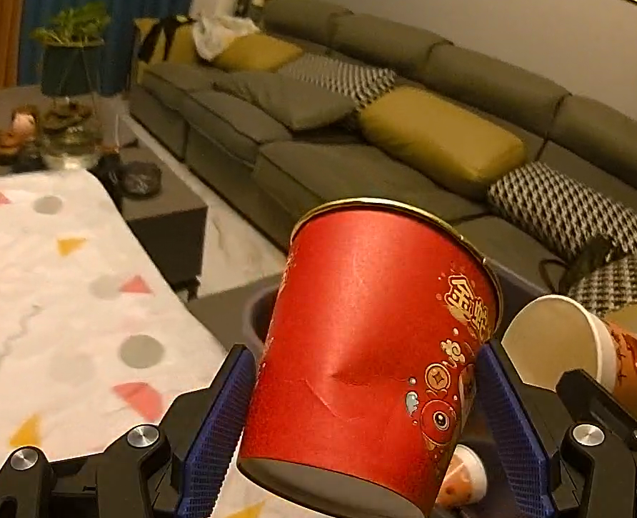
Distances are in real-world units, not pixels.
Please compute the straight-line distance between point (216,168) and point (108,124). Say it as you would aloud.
two feet

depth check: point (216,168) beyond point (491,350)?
yep

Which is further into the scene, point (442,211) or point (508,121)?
point (508,121)

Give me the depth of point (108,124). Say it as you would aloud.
four feet

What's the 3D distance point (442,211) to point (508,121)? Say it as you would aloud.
two feet

